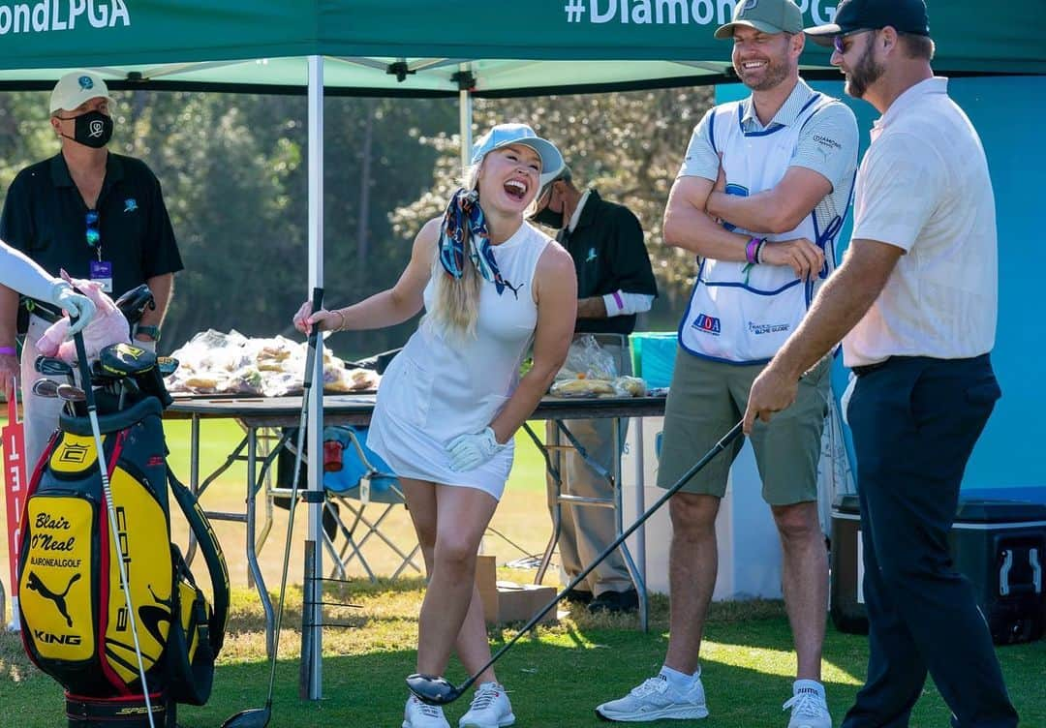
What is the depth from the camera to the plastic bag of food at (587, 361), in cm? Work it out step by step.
Edge pixels: (557, 373), (618, 373)
True span across the view ~ 25.2 cm
Apparent span = 618 - 557 = 61 px
Focal length ~ 2710 px
Depth = focal length * true span / apparent span = 2710 * 25.2 / 61 = 1119.5 cm
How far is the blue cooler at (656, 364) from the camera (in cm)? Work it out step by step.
Edge pixels: (652, 331), (652, 389)
True span across the view ~ 25.2 cm
Apparent span = 389 - 331 = 58 px
Depth = focal length * true span / apparent span = 2710 * 25.2 / 58 = 1177.4 cm
